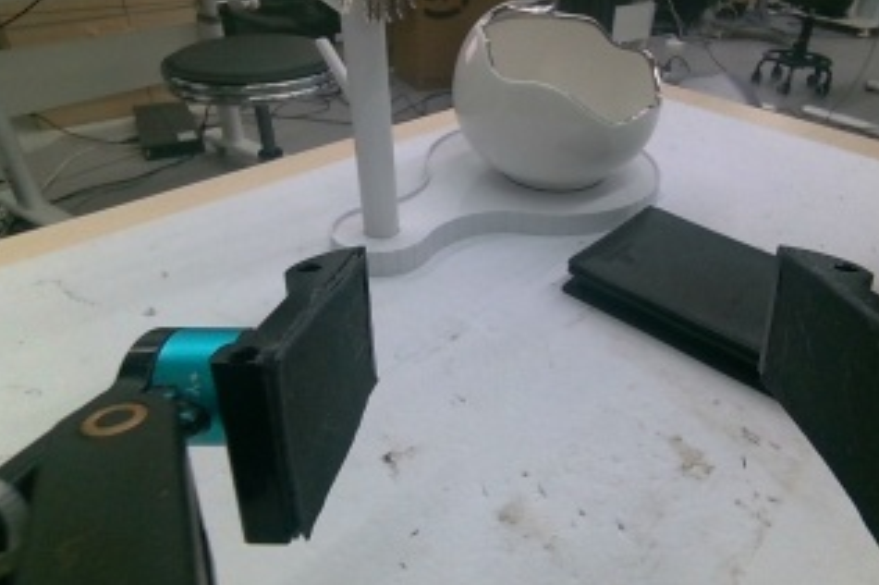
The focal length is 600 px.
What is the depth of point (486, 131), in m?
0.364
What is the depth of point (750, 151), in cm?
51.8
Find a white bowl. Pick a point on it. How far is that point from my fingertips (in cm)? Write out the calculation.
Where the fingertips would meet: at (567, 319), depth: about 11.4 cm
White bowl: at (558, 101), depth: about 33.6 cm
Ahead = object depth - fingertip depth = 33.6 - 11.4 = 22.2 cm
Right of the fingertips: about 1.4 cm
Down from the fingertips: about -10.7 cm
Straight-line distance = sqrt(ahead^2 + right^2 + down^2) = sqrt(22.2^2 + 1.4^2 + (-10.7)^2) = 24.7 cm
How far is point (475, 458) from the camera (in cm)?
23.2
